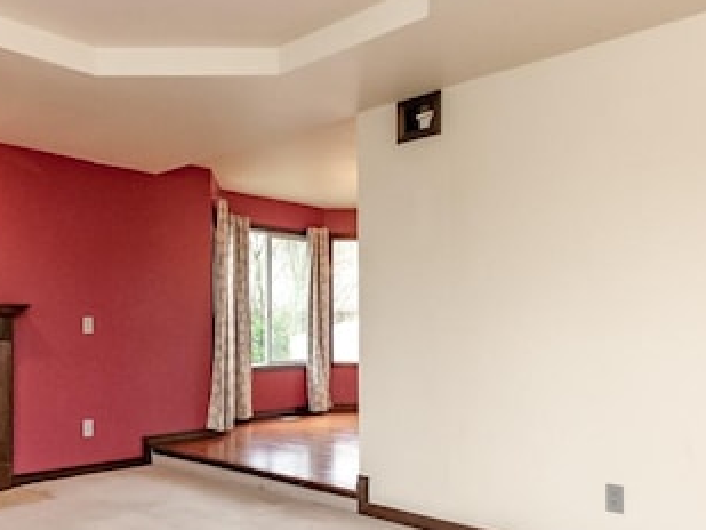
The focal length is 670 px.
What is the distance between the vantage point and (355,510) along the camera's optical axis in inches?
151

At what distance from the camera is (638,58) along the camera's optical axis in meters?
3.16

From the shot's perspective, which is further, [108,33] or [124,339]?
[124,339]

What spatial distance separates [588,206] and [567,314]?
499 mm

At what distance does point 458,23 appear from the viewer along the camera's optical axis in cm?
305

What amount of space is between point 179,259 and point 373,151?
7.90 ft

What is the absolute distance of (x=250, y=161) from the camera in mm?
5648

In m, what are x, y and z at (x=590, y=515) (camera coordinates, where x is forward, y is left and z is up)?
(3.06, -1.08, -1.16)

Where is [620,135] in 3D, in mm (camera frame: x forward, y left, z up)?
(3183, -1165, 547)

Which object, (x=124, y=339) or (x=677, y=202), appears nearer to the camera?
(x=677, y=202)

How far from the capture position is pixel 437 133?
3.76 meters

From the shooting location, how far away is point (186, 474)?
4.84m

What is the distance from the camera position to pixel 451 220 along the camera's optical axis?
12.1 feet

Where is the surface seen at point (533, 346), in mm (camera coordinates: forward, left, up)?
(3341, -868, -412)

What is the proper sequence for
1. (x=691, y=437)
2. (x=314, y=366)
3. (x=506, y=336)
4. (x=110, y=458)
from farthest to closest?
(x=314, y=366), (x=110, y=458), (x=506, y=336), (x=691, y=437)

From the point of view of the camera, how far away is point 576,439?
3146 millimetres

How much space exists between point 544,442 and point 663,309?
807mm

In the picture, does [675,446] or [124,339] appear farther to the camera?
[124,339]

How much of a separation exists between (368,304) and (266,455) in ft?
5.53

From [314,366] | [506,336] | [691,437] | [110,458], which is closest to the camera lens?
[691,437]

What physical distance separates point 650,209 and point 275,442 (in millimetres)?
3549

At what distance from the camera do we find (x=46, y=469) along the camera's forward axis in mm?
4562

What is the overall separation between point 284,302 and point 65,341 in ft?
9.62
